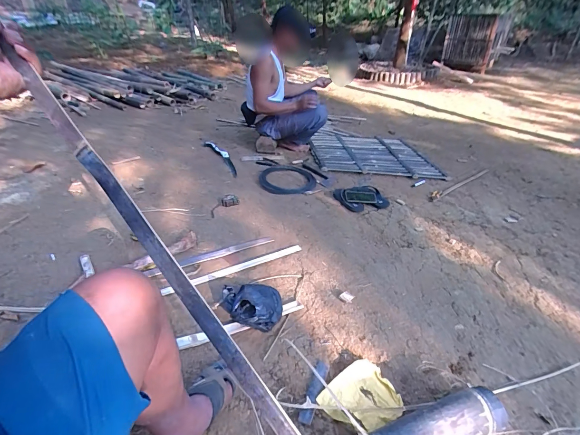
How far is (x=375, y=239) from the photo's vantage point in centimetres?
141.5

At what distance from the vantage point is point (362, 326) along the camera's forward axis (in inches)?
39.01

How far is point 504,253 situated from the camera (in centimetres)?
139.2

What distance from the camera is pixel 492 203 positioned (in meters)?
1.836

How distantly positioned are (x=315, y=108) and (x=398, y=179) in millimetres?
697

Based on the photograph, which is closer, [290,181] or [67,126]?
[67,126]

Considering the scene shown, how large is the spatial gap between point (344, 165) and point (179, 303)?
138.6 centimetres

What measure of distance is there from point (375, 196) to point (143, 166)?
149.8cm

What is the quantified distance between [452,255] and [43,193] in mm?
2081

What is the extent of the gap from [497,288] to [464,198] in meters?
0.808

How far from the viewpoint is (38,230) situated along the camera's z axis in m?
1.415

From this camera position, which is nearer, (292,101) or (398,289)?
(398,289)

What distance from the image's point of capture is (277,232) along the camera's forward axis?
141.4 cm

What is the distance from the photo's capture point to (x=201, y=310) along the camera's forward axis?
0.381 m

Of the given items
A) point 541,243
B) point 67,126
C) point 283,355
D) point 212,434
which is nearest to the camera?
point 67,126

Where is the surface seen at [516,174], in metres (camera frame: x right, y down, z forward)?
(1.669, -0.318, 2.294)

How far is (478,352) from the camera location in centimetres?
92.9

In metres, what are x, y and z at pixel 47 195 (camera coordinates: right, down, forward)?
(-1.293, -0.118, 1.658)

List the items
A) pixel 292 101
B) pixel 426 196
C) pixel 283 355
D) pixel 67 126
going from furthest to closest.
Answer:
pixel 292 101
pixel 426 196
pixel 283 355
pixel 67 126

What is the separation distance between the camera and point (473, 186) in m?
2.012

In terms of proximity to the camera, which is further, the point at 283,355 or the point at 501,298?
the point at 501,298

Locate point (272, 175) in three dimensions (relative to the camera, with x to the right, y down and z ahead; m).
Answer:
(-0.108, -0.252, 1.884)

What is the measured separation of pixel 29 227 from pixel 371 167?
1912 millimetres
